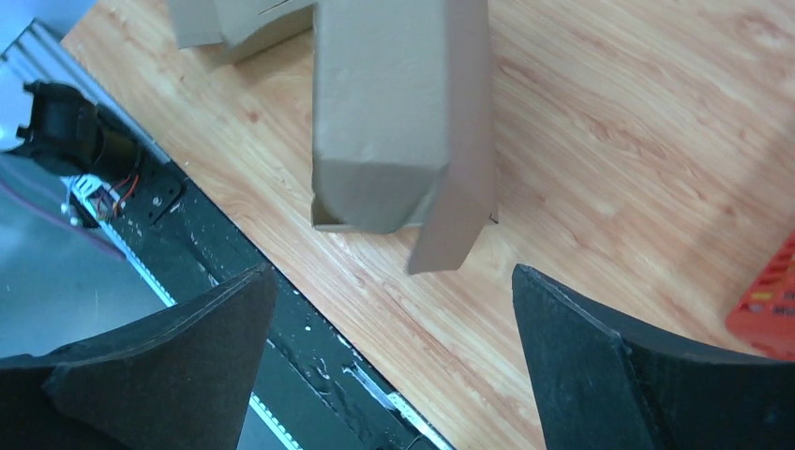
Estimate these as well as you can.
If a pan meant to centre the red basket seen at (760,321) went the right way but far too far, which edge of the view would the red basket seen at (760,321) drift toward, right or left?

Left.

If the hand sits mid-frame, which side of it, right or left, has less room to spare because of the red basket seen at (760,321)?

Right.

